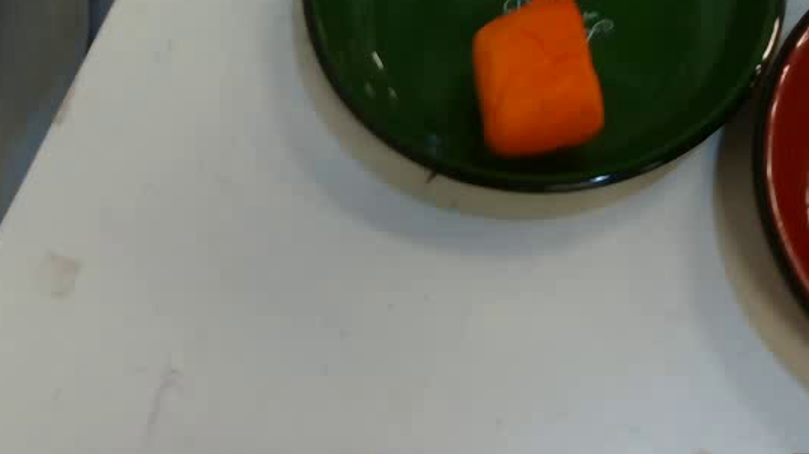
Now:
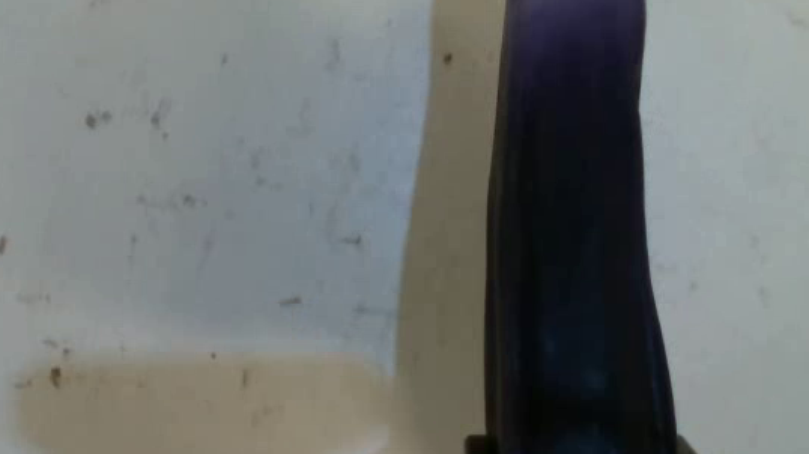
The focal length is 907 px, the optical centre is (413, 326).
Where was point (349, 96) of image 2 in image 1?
out of view
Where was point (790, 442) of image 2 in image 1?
out of view
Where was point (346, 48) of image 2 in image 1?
out of view
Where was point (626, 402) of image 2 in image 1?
out of view
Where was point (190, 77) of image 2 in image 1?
out of view
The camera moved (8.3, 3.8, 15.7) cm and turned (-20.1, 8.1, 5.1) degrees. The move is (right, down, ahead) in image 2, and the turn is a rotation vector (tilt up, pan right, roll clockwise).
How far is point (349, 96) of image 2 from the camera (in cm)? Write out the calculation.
Same point in image 1: out of view, so can't triangulate
Depth ≈ 25.0 cm
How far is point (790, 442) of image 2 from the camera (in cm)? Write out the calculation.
Same point in image 1: out of view, so can't triangulate
Depth ≈ 26.6 cm
